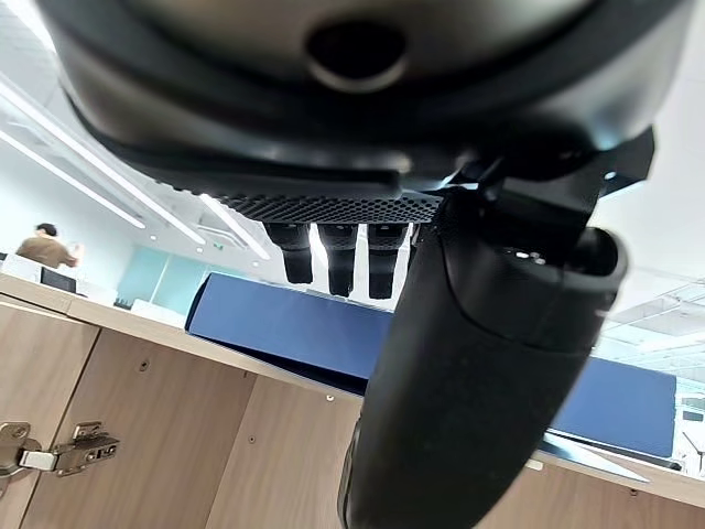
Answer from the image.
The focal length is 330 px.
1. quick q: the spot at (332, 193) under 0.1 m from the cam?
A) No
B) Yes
B)
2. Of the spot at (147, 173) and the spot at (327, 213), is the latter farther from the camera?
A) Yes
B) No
A)
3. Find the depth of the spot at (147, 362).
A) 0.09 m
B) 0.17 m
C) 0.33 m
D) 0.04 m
C)
